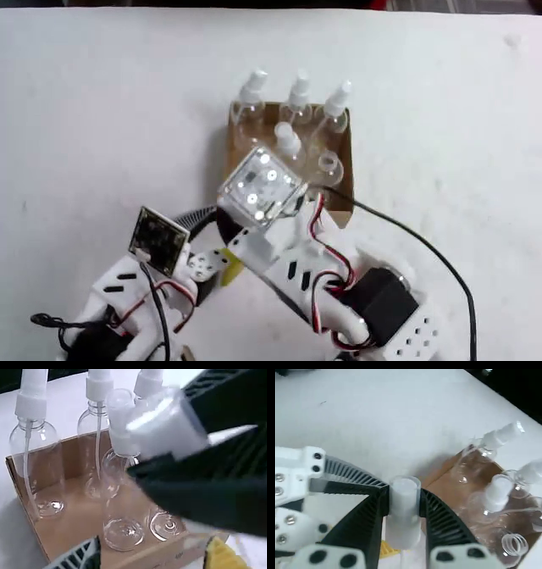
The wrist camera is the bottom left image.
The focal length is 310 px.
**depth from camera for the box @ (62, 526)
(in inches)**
12.3 inches

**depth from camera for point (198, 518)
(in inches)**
3.2 inches

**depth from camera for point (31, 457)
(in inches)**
10.5 inches

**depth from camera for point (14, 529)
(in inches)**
12.3 inches

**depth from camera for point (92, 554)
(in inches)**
4.3 inches

